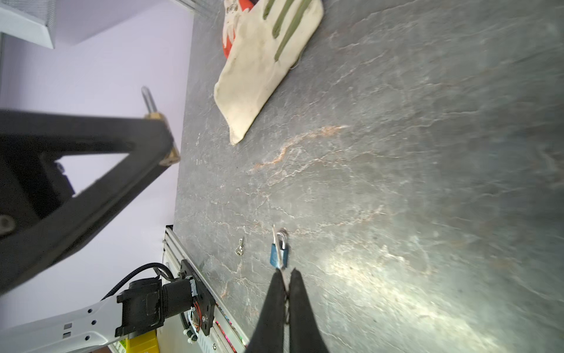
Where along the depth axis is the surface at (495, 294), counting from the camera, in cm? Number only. 12
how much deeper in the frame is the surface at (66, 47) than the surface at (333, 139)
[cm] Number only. 29
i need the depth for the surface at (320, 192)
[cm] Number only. 22
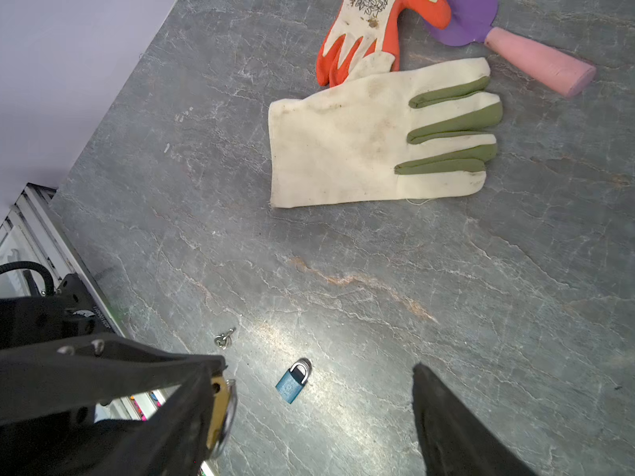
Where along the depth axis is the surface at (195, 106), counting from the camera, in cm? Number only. 40
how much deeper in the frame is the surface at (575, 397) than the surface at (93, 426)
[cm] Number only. 13
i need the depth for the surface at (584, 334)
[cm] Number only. 24
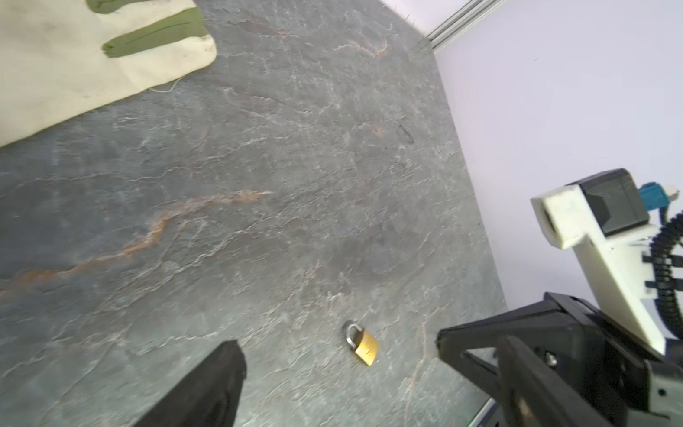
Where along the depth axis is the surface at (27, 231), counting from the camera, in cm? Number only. 18
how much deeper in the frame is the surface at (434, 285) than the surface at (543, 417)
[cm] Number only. 36
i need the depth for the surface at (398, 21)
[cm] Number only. 61
